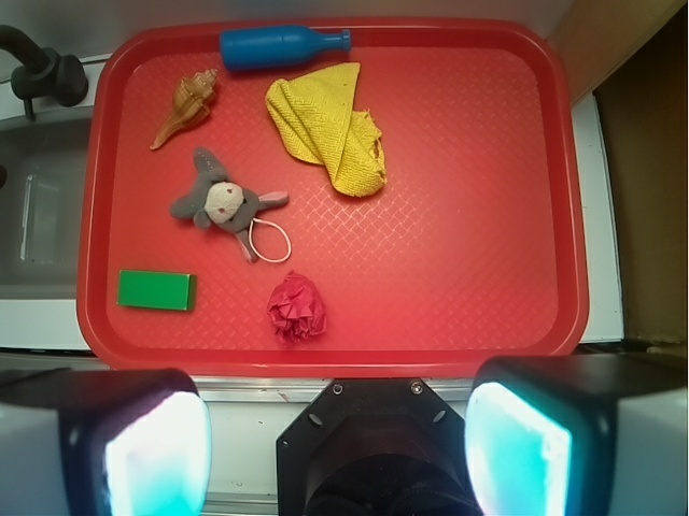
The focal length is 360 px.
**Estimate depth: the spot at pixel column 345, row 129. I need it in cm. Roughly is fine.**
31 cm

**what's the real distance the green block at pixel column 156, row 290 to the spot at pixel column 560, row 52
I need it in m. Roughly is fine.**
0.44 m

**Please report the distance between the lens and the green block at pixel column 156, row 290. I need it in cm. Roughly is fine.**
30 cm

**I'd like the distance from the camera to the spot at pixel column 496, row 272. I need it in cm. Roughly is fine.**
31 cm

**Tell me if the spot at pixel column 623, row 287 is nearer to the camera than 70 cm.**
yes

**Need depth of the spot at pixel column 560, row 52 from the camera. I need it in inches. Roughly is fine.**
13 in

